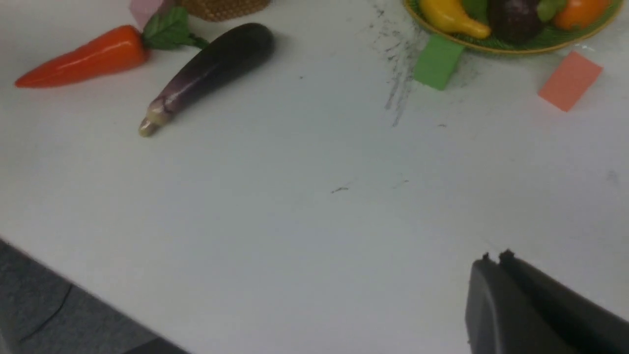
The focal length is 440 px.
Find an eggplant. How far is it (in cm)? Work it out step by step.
Location: (211, 69)
Edge pixels: (146, 110), (270, 31)
Size in the image = √((270 − 146)² + (110 − 31)²) = 147 px
Physical size ≈ 16.0 cm
Depth = focal length × physical size / size in the image = 440 × 16.0 / 147 = 47.9 cm
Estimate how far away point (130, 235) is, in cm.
43.3
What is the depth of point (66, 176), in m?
0.46
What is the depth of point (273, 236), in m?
0.42
